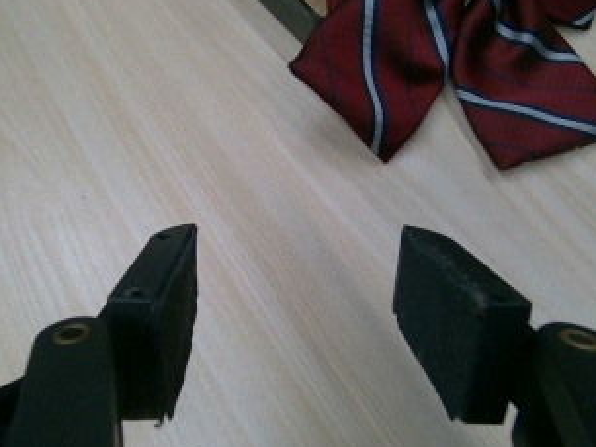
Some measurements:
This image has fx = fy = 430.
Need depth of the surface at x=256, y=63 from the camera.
8.6 inches.

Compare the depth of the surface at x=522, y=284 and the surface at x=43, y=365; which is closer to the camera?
The surface at x=43, y=365.

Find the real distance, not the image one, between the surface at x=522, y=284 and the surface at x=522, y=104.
3.0 inches.

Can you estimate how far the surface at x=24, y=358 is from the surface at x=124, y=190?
3.5 inches.

